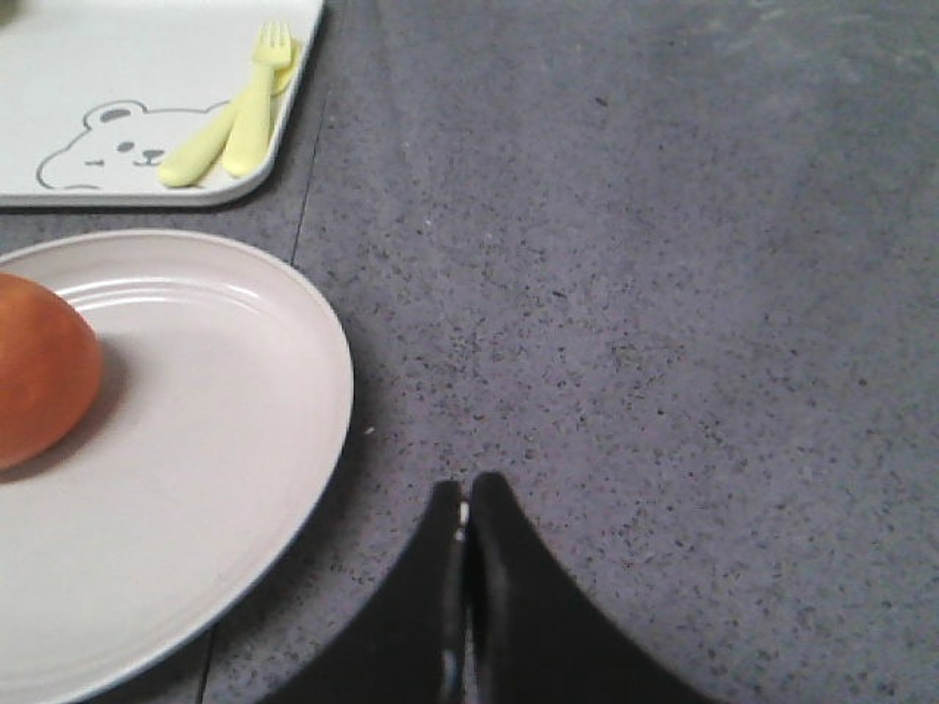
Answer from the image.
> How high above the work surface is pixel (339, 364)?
2.5 cm.
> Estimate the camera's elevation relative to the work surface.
22.7 cm.
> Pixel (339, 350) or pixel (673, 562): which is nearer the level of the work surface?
Pixel (673, 562).
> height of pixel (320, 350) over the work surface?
1.9 cm.
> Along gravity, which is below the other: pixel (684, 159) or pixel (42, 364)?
Pixel (684, 159).
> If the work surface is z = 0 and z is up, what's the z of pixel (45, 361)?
4.4 cm.
